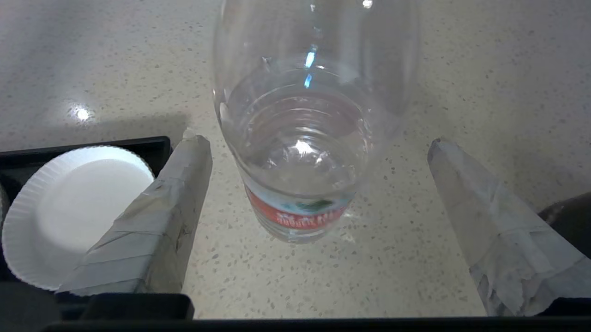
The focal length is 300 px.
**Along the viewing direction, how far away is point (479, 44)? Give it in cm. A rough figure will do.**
Maybe 28 cm.

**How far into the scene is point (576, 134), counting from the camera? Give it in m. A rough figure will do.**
About 0.24 m.

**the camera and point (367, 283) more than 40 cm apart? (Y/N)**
N

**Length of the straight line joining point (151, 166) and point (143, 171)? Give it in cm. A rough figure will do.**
Best guess: 1 cm.

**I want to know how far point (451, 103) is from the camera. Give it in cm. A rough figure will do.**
Around 26 cm.

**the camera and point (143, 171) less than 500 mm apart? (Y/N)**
Y

